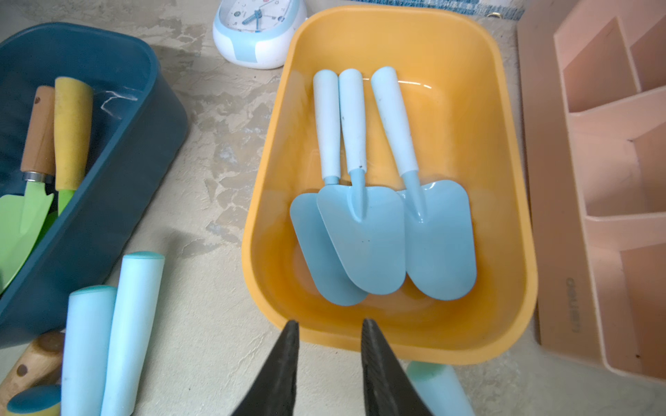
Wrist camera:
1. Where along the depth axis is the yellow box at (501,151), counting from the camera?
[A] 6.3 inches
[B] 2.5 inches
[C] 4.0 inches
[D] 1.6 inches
A
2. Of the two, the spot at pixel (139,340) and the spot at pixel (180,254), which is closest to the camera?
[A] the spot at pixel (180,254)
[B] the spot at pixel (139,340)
B
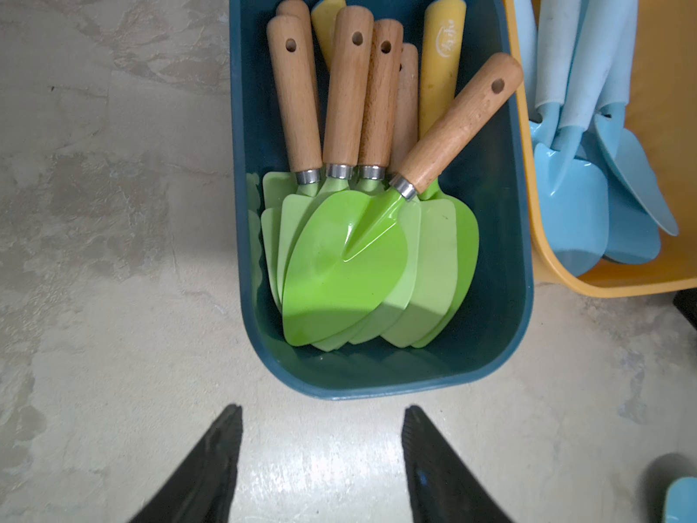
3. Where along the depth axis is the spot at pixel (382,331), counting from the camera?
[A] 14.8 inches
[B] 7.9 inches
B
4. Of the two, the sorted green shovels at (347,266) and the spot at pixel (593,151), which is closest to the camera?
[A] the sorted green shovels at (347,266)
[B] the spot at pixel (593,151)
A
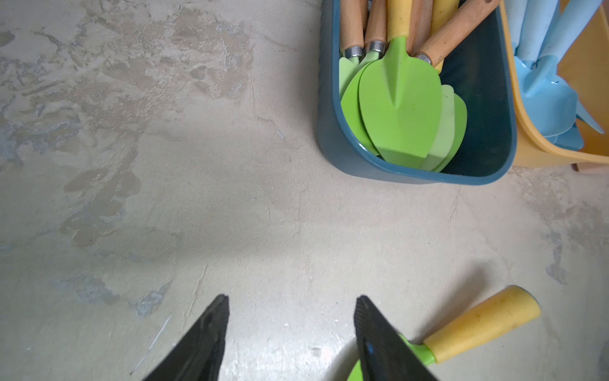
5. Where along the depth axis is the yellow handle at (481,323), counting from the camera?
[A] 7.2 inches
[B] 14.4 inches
A
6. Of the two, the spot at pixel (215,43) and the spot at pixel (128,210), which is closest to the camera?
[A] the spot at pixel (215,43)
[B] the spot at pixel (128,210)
B
